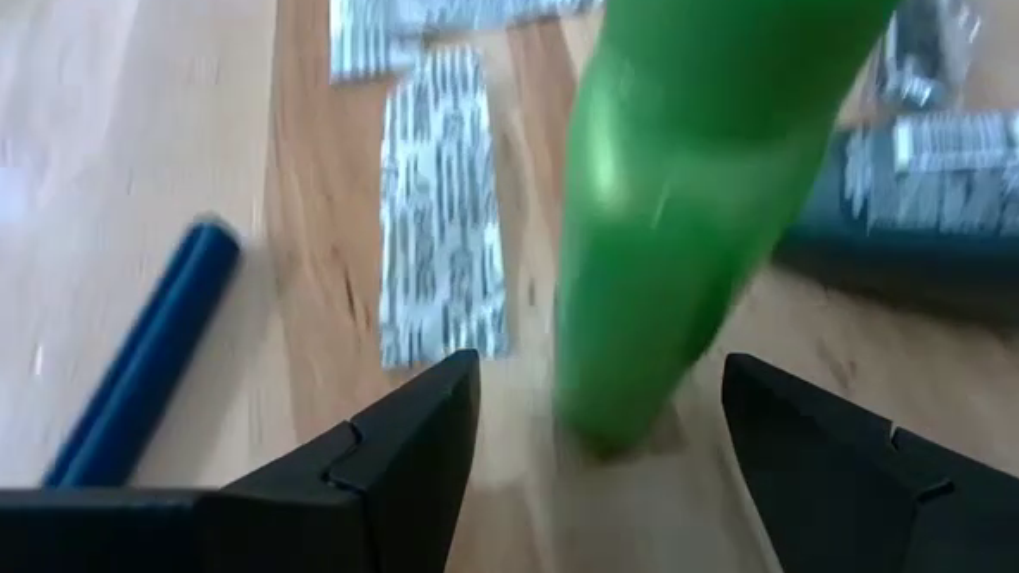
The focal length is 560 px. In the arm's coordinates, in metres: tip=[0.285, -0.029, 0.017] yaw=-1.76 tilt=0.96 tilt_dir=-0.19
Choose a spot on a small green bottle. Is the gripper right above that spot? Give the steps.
Small green bottle: at (699, 199)
Where the gripper would land: (607, 387)
Error right in the picture ~ 0.006 m
Error up in the picture ~ -0.005 m (as if seen from straight overhead; perspective puts the point's pixel above the landing spot)
Picture right, in the arm's axes = (cos(yaw), sin(yaw)) = (cos(-1.76), sin(-1.76)) = (-0.188, -0.982)
Picture up, in the arm's axes = (-sin(yaw), cos(yaw)) = (0.982, -0.188)
Move = error right * picture right + error up * picture up = 0.006 * (-0.188, -0.982) + (-0.005) * (0.982, -0.188) = (-0.006, -0.005) m
Target = tip + move = (0.285, -0.029) + (-0.006, -0.005) = (0.279, -0.034) m
Distance to move = sqrt((-0.006)**2 + (-0.005)**2) = 0.008 m
Lined up (within 0.02 m)? 0.008 < 0.02, so yes
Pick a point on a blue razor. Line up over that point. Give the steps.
Blue razor: at (149, 358)
Where the gripper would land: (607, 387)
Error right in the picture ~ -0.094 m
Error up in the picture ~ 0.008 m
Picture right, in the arm's axes = (cos(yaw), sin(yaw)) = (cos(-1.76), sin(-1.76)) = (-0.188, -0.982)
Picture up, in the arm's axes = (-sin(yaw), cos(yaw)) = (0.982, -0.188)
Move = error right * picture right + error up * picture up = -0.094 * (-0.188, -0.982) + 0.008 * (0.982, -0.188) = (0.026, 0.091) m
Target = tip + move = (0.285, -0.029) + (0.026, 0.091) = (0.311, 0.062) m
Distance to move = sqrt(0.026**2 + 0.091**2) = 0.095 m
Lined up before the move (within 0.02 m)? 0.095 >= 0.02, so no
